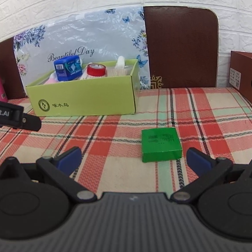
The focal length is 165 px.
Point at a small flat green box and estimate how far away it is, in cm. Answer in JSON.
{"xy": [160, 144], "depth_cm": 24.6}
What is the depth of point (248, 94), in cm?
34.5
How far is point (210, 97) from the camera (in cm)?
38.5
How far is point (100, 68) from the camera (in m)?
0.383
